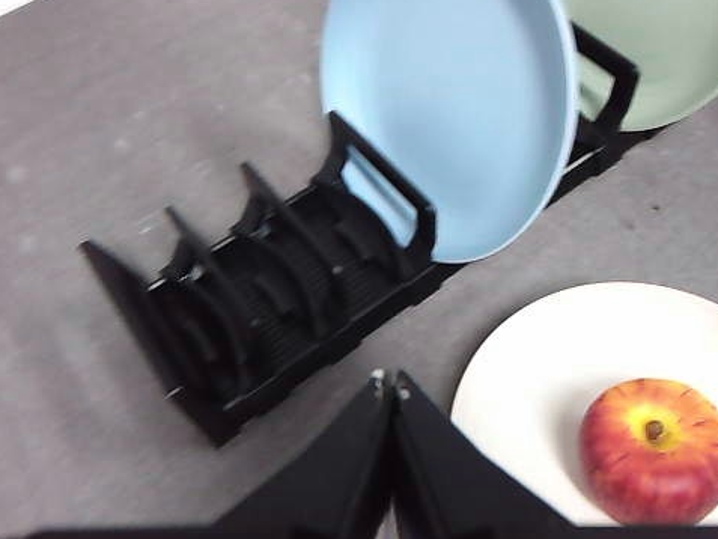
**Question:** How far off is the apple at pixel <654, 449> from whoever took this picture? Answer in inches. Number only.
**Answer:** 12.2

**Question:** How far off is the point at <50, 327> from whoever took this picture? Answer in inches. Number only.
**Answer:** 18.4

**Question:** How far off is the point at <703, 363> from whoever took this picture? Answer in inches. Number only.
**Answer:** 15.1

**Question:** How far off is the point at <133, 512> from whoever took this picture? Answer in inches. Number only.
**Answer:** 15.5

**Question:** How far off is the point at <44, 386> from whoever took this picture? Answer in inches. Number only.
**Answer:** 17.5

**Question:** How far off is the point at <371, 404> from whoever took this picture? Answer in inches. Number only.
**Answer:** 4.5

